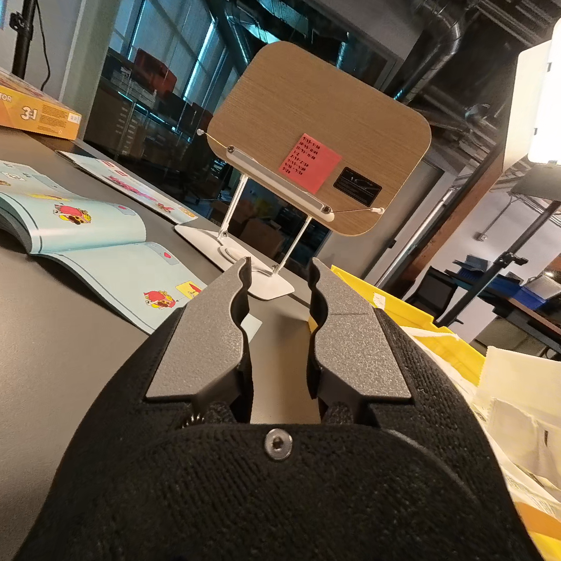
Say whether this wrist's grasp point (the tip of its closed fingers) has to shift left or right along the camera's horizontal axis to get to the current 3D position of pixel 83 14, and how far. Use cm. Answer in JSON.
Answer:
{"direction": "left", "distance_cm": 194.1}

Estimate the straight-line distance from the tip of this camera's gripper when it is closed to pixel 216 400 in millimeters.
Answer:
100

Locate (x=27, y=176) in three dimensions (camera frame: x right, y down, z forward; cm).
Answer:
(-31.9, -13.1, 29.6)

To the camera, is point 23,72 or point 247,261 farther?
point 23,72

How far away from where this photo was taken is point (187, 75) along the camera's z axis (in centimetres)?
444.5

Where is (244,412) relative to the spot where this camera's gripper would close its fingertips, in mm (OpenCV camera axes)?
(-27, 113, 24)

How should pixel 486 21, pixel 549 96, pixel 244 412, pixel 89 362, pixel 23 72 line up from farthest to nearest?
pixel 486 21, pixel 23 72, pixel 549 96, pixel 244 412, pixel 89 362

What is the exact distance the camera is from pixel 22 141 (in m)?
0.381

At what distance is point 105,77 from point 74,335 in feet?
13.425

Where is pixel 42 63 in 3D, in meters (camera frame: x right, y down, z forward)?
(-2.378, -2.171, 2.352)

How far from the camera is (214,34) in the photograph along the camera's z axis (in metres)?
4.485

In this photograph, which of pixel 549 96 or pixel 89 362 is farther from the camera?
pixel 549 96

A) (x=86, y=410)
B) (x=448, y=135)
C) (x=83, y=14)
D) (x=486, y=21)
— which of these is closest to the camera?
(x=86, y=410)

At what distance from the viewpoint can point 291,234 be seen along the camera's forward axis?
4.333 meters

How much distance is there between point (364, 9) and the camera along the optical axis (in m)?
2.106

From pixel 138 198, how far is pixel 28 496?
0.455 meters

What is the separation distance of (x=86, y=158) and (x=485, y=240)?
5.720m

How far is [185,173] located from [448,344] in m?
4.537

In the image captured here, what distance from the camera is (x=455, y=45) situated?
79.44 inches

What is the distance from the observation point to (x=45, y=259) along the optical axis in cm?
20.0

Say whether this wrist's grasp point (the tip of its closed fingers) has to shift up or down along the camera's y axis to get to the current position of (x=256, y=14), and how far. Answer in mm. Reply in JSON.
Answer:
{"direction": "up", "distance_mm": 3742}

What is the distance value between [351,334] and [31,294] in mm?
218

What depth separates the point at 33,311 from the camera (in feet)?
0.517

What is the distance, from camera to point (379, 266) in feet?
13.309

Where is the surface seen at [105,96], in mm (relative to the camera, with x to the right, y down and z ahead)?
(-2141, -2241, 2872)

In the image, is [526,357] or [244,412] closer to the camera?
[244,412]

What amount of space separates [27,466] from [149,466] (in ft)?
0.346
